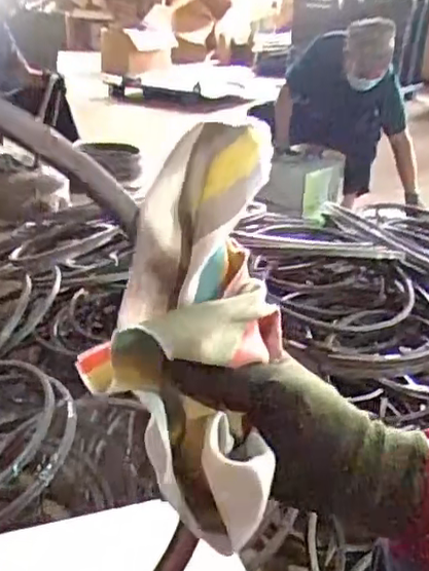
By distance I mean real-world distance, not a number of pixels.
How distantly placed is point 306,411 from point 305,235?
3.997ft

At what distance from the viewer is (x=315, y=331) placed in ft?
4.295

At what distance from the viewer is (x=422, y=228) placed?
206.8 cm

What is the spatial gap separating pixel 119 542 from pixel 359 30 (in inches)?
81.87

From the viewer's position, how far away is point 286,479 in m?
0.333

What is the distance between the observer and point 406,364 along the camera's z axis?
120.8 centimetres

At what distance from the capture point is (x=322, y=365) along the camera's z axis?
48.84 inches

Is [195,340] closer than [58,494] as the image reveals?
Yes

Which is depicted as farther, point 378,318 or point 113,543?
point 378,318

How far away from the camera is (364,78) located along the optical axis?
7.682 ft

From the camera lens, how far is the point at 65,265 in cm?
164.8

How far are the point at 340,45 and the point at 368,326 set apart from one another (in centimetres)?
155.8

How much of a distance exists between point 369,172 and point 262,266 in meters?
1.489

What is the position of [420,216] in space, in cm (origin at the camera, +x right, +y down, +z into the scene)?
(65.9, -21.9, 210.4)

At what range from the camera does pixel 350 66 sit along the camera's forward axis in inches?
84.49

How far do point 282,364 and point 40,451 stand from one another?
2.890 ft

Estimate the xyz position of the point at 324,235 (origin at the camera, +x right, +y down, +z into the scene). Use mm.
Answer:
(263, -117, 1558)

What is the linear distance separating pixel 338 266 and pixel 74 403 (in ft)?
2.450

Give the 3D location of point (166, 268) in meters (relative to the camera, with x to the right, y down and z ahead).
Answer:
(-0.024, -0.008, 0.314)

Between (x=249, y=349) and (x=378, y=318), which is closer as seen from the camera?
(x=249, y=349)

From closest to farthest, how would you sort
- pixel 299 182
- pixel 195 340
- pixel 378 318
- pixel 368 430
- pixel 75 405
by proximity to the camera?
pixel 195 340
pixel 368 430
pixel 75 405
pixel 378 318
pixel 299 182

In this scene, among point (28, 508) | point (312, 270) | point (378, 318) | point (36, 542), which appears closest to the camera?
point (36, 542)

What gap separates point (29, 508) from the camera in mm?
1040
